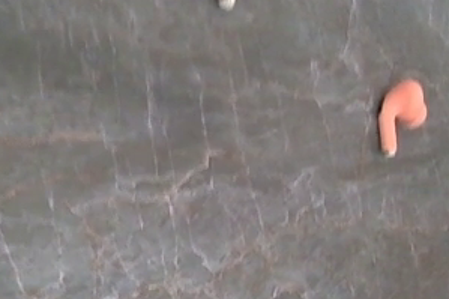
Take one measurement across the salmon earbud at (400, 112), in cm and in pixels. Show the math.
Actual size ~ 2.6 cm
Edge pixels: (380, 135), (422, 89)
Apparent size = sqrt((422 - 380)**2 + (135 - 89)**2) = 62 px
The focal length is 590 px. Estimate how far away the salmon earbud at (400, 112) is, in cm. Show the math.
Depth = focal length * actual size / apparent size = 590 * 2.6 / 62 = 24.7 cm
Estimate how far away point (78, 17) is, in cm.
18.2
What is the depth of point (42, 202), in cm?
17.6
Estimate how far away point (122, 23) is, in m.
0.190
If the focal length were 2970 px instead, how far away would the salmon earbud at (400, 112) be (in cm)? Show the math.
Depth = focal length * actual size / apparent size = 2970 * 2.6 / 62 = 124.5 cm
